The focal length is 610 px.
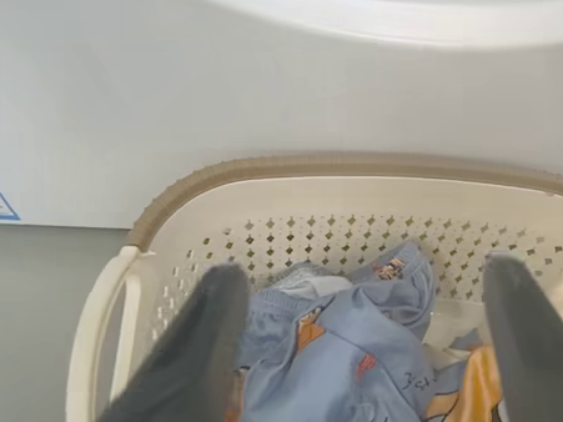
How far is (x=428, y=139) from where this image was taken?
334 mm

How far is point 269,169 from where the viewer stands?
0.343 meters

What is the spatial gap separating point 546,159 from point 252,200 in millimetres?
173

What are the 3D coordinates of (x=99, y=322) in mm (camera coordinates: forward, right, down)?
(288, -77, 48)

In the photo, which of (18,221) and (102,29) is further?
(18,221)

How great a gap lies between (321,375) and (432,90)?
0.153 m

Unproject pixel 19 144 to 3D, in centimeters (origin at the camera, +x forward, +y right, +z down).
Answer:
(35.1, -13.7, -3.6)

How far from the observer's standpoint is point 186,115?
1.058 feet

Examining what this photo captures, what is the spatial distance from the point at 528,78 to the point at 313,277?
7.05 inches

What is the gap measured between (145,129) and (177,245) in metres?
0.063

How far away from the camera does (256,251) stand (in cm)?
39.2

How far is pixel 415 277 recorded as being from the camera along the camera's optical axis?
0.369 m

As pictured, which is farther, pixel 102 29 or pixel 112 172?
pixel 112 172

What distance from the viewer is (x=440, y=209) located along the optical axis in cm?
36.8

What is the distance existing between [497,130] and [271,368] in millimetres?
177

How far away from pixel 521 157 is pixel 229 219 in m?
0.173

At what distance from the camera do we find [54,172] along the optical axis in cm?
37.7

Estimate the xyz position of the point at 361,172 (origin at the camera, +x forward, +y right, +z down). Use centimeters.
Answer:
(34.8, 4.5, -2.1)

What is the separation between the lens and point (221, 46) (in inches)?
10.80

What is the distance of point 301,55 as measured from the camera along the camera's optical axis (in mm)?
278
